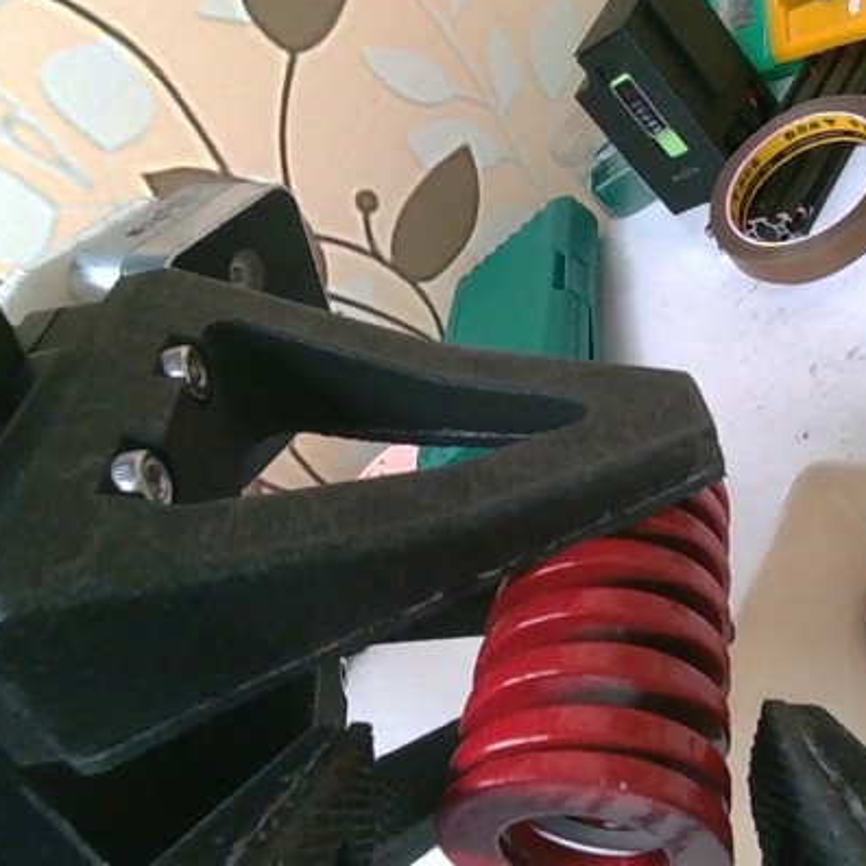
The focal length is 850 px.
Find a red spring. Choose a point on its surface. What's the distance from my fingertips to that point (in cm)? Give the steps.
Where the fingertips would meet: pixel (549, 753), depth ~ 9.6 cm
Red spring: pixel (587, 797), depth ~ 8.2 cm
Forward = object depth - fingertip depth = 8.2 - 9.6 = -1.4 cm
Right of the fingertips ~ 0.4 cm
Down from the fingertips ~ 0.0 cm
Total distance = sqrt(forward**2 + right**2 + down**2) = sqrt((-1.4)**2 + 0.4**2 + 0.0**2) = 1.5 cm
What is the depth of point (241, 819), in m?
0.07
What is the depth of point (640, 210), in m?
0.60
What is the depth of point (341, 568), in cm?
8.7
